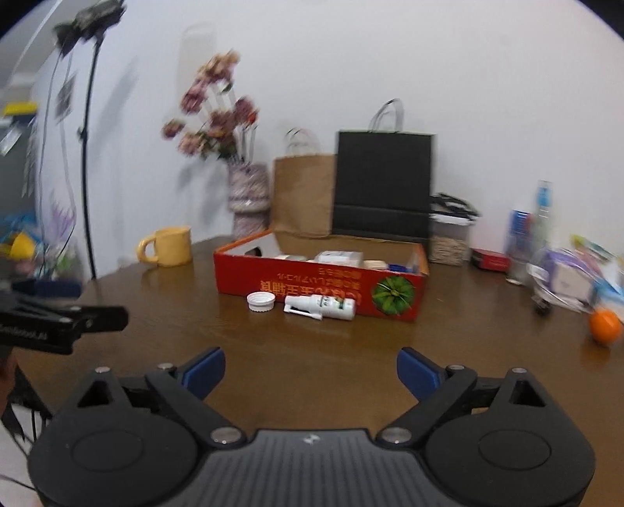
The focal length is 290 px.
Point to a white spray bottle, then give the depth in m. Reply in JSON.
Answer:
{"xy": [321, 305], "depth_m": 0.396}

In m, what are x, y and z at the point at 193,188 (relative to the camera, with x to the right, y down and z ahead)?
(-0.461, -0.357, 1.015)

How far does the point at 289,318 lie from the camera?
1.323 ft

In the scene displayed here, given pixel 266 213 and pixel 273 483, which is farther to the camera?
pixel 266 213

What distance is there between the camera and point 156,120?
0.98m

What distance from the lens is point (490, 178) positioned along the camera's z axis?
0.67 m

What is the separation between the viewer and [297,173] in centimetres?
80.6

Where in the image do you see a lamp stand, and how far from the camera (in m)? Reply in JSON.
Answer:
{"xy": [84, 156], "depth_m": 0.737}

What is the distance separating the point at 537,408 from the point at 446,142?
0.82 meters

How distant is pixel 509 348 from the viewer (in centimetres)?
32.0

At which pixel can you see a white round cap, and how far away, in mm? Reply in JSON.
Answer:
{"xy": [260, 301], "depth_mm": 417}

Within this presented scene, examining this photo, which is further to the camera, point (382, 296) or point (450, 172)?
point (450, 172)

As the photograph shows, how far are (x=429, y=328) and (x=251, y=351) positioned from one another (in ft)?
0.79

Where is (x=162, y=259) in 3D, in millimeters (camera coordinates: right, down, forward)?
(-358, -50, 625)

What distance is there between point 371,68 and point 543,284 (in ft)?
2.42

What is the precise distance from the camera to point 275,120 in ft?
2.71

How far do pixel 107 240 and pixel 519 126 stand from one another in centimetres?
188.8

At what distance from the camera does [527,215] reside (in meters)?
0.62

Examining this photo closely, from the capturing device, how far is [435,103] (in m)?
0.65

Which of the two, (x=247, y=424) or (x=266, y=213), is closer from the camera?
(x=247, y=424)
